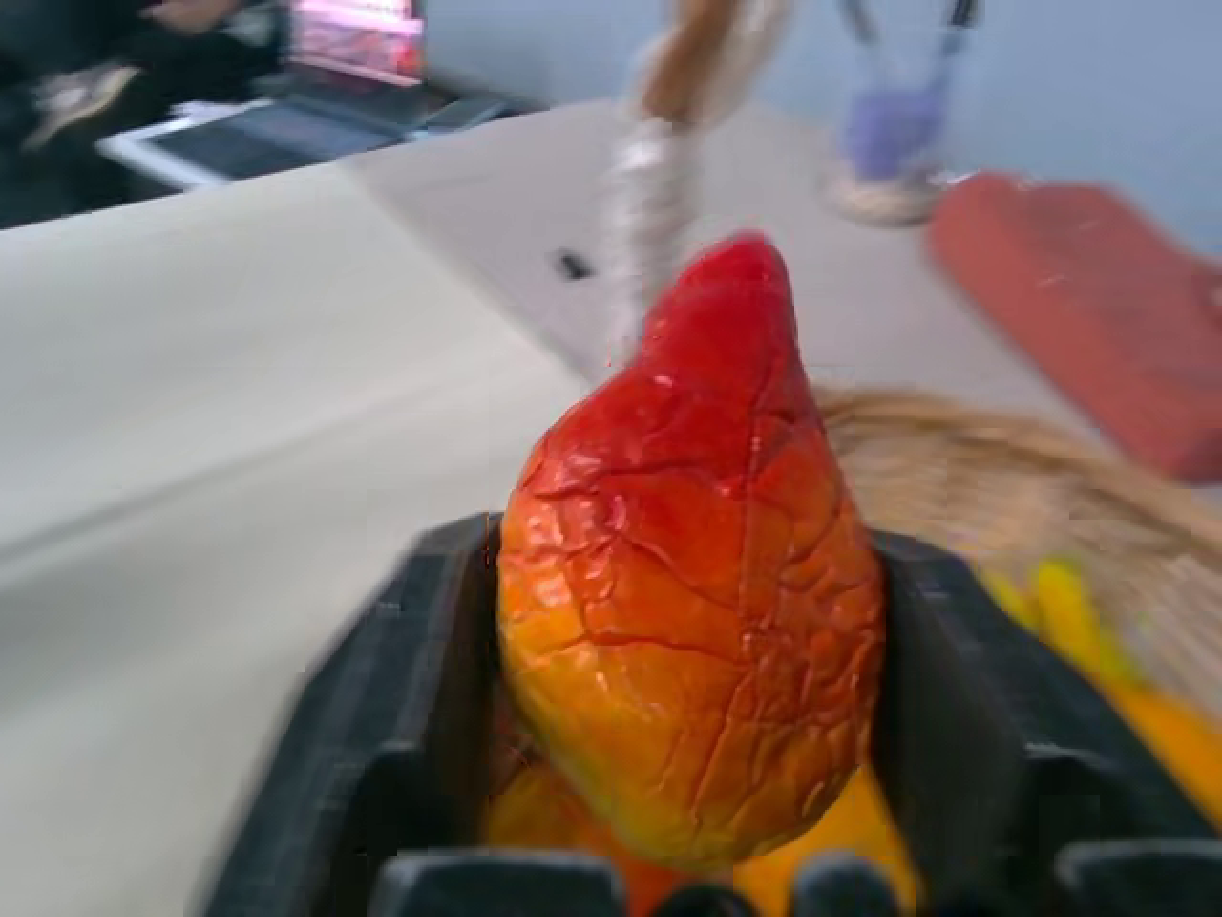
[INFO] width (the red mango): 39 millimeters.
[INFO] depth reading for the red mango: 71 millimeters.
